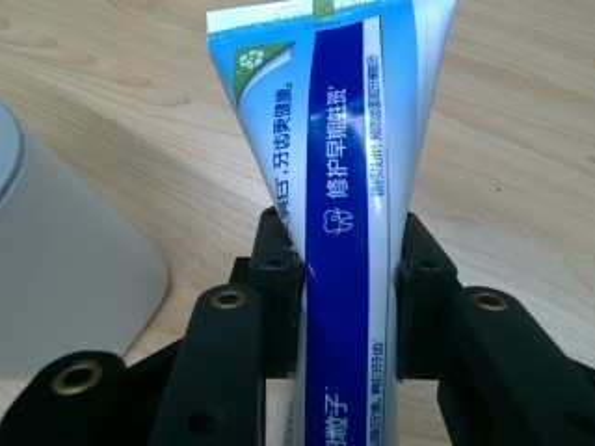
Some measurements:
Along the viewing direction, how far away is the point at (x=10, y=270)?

Around 4.2 inches

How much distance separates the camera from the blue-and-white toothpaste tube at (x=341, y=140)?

Around 3.3 inches

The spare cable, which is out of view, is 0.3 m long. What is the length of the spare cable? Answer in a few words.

0.3 m

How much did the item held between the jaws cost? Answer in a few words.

Can't tell from the photo.

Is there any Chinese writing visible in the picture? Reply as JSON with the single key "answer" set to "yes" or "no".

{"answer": "yes"}

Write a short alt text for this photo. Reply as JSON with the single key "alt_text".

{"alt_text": "A black gripper holding a printed tube above a light wood-grain surface, with a pale rounded object at the left"}

